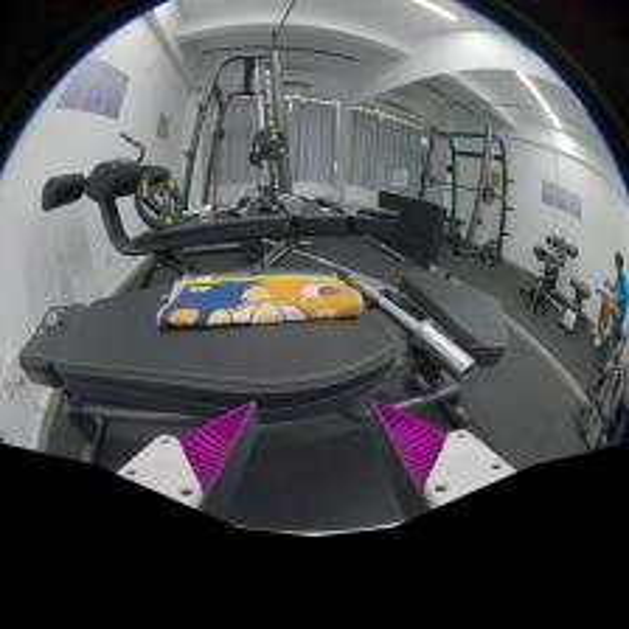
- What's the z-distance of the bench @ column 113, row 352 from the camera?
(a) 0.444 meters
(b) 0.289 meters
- b
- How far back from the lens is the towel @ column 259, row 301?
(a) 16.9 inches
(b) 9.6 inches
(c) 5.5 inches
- a
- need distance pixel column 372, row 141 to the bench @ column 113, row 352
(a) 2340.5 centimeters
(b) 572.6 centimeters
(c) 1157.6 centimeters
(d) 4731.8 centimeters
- b
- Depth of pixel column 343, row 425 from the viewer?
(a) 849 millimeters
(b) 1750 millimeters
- a
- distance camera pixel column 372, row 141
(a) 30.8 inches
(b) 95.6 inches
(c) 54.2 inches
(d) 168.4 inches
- d
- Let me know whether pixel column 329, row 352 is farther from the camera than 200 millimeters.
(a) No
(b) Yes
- b
